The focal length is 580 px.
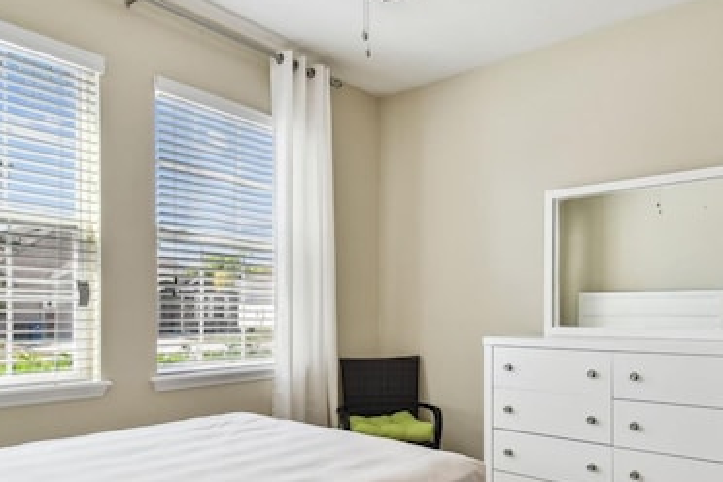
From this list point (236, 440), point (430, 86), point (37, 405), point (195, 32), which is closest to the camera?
point (236, 440)

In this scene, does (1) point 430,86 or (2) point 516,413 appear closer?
(2) point 516,413

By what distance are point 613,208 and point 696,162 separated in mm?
456

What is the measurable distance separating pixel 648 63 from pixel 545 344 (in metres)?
1.60

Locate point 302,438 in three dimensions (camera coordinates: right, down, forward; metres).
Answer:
(-0.22, 0.75, 2.14)

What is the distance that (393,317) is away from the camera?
4.10 m

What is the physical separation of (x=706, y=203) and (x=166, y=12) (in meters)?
2.87

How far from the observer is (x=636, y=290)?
2840mm

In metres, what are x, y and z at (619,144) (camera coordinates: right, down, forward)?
(1.41, -0.52, 3.09)

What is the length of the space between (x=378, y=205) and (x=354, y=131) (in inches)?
21.1

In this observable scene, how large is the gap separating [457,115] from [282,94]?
44.2 inches

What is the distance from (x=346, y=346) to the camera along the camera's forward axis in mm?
3972

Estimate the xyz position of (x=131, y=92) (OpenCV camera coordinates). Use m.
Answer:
(-1.11, -0.71, 3.08)

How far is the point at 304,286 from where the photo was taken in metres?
3.53

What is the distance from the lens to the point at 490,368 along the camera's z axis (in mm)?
3000

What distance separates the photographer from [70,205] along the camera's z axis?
284 cm

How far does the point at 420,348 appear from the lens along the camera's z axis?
390cm

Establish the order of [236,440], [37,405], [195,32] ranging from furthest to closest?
[195,32] > [37,405] > [236,440]

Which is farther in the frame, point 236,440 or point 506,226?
point 506,226

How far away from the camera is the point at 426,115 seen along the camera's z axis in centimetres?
405

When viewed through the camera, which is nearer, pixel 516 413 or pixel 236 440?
pixel 236 440

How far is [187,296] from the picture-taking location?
3.22 meters

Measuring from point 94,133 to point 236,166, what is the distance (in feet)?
2.57
